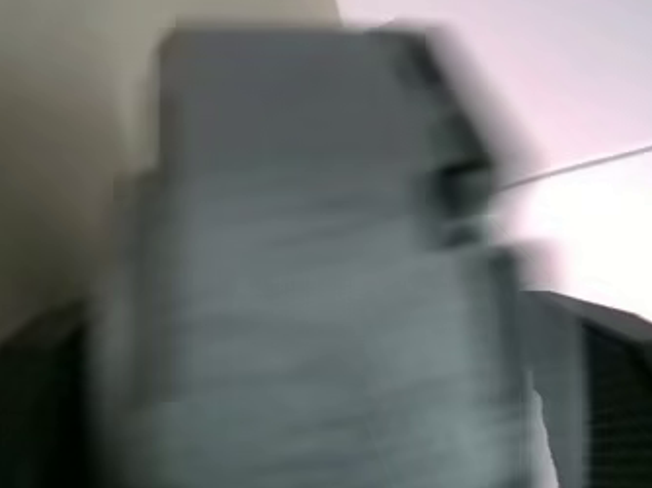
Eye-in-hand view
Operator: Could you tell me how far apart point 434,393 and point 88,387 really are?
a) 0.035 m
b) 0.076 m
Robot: a
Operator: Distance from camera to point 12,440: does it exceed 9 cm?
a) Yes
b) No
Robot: b
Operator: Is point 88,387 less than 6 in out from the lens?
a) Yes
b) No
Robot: a
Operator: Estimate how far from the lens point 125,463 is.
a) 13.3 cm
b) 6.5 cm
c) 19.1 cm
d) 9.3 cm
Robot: b
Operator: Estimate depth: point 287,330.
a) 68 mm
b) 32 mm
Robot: a
